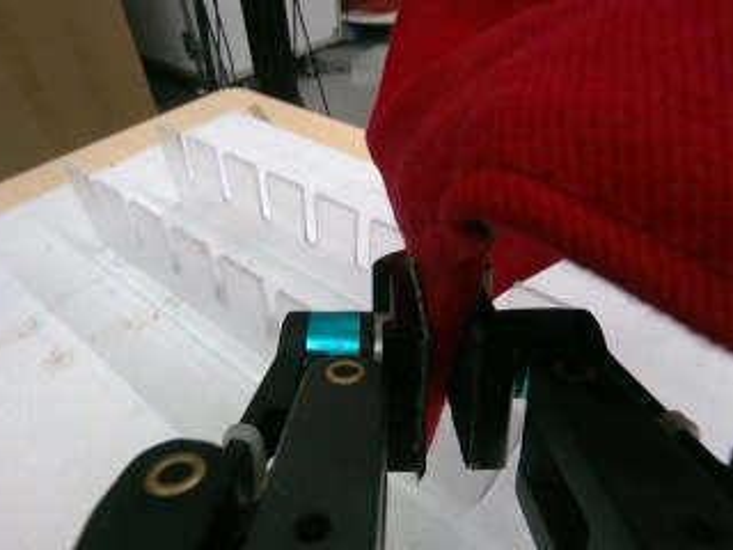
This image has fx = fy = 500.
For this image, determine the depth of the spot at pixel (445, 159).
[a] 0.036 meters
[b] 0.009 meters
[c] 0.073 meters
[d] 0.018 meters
[c]
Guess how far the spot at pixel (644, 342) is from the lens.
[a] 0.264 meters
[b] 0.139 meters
[a]
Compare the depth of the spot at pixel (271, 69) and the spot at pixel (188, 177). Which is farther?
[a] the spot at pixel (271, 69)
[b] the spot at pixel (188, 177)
[a]
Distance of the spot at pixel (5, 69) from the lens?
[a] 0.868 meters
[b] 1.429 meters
[b]
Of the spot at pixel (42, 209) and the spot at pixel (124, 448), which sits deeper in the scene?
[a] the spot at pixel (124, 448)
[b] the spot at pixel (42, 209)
[b]
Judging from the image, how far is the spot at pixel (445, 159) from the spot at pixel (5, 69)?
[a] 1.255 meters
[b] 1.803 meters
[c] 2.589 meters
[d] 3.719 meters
[b]
